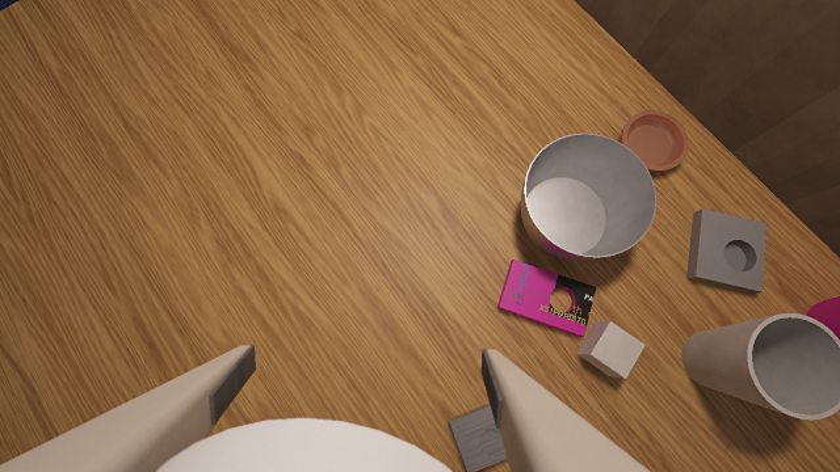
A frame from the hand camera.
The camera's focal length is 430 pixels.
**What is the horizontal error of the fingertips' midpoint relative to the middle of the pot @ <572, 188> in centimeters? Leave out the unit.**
19.5

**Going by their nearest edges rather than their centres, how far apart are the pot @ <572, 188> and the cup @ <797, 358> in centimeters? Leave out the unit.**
9.0

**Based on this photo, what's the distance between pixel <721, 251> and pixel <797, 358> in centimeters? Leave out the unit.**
10.1

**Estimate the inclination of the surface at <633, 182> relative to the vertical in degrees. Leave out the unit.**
9

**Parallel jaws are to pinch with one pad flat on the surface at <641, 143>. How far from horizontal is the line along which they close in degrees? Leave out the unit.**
90

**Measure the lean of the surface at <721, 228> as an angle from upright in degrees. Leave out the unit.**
90

